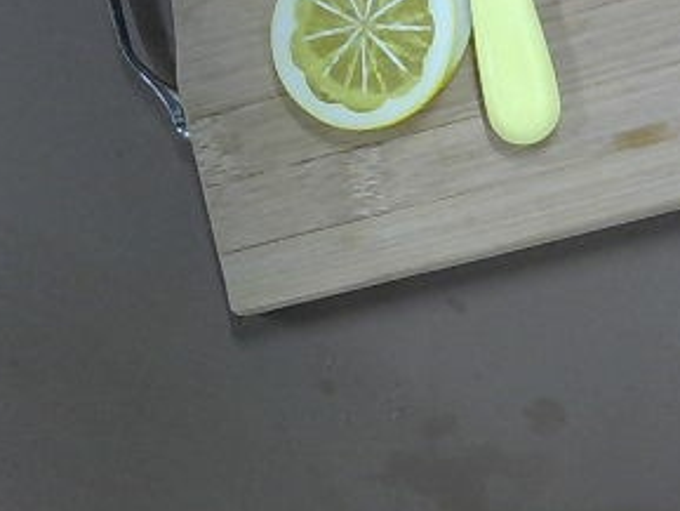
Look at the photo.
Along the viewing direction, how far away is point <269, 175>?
35.4 cm
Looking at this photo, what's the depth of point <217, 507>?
37.0 cm
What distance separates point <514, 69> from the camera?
33.1 cm
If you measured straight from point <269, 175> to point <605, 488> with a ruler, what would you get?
14.8 cm
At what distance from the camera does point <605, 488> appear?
34.3 cm
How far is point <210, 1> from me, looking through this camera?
36.0 cm
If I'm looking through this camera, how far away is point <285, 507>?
36.5 cm
